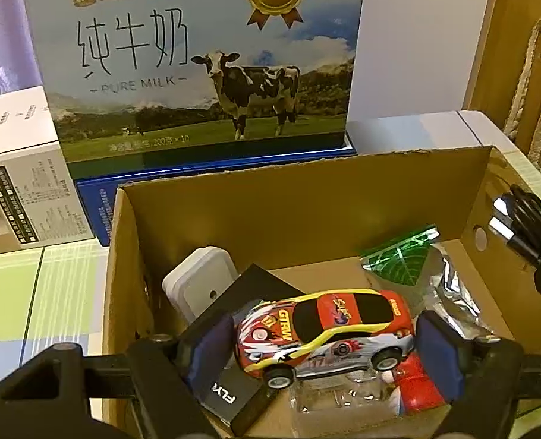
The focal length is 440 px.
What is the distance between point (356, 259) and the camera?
0.442 meters

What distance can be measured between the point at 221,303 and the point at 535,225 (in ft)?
0.825

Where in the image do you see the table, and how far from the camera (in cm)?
[12,291], 41.6 cm

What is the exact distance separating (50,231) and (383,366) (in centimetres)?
41.6

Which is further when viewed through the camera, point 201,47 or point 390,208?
point 390,208

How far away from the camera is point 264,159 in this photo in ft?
1.377

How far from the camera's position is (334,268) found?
0.435 m

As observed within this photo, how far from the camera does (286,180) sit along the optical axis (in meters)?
0.358

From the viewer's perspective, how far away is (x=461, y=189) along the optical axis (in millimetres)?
399

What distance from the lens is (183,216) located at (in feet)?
1.199

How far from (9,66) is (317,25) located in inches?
52.34

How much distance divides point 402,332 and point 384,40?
92.7 cm

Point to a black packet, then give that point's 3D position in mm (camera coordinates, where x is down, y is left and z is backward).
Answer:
(238, 395), at (126, 26, -301)

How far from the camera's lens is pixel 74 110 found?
0.351m

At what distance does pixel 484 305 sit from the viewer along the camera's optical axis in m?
0.399

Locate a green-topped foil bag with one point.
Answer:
(412, 259)

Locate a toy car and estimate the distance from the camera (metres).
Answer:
(324,337), 0.138 metres

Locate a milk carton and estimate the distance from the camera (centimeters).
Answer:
(201, 53), 33.8 centimeters

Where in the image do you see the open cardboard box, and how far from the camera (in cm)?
[303, 196], 37.4 cm

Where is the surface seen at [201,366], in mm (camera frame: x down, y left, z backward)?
(39, 19, -113)

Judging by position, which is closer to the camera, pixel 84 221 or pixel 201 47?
pixel 201 47

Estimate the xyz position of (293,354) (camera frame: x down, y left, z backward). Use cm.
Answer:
(4.3, -0.7, -13.8)

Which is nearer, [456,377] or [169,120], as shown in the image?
[456,377]
